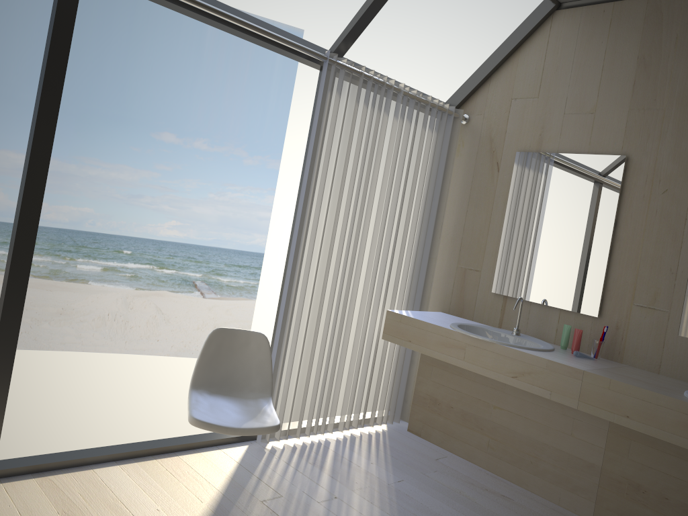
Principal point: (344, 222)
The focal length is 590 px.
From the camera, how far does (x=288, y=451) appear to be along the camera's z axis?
10.3 ft

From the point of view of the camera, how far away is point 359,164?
11.0 ft

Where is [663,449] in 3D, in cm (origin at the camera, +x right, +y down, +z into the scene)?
(147, 104, 274)

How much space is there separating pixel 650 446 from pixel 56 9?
126 inches

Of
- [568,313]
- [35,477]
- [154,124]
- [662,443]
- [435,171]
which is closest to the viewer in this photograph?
[35,477]

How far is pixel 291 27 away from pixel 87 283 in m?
7.23

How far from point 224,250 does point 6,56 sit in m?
5.70

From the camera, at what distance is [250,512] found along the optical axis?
244 cm

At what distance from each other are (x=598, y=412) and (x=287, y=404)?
1.55m

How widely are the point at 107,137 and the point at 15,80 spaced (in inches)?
74.7

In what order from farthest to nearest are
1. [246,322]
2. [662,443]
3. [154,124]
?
[246,322] → [154,124] → [662,443]

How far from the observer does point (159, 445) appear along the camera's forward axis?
9.31ft

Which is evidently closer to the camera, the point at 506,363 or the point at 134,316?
the point at 506,363

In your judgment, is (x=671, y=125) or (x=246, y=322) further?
(x=246, y=322)

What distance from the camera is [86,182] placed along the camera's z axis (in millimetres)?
12078

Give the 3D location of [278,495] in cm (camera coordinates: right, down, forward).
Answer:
(-29, 121, 262)

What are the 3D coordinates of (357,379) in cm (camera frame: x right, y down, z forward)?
(8, 93, 351)

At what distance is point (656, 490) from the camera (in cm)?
274

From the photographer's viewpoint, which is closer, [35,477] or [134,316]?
[35,477]

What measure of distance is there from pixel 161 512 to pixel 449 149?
8.69ft

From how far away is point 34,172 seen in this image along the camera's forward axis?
2.32 m

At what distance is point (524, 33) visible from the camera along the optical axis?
3.66 meters

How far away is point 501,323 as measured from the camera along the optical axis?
11.7 feet
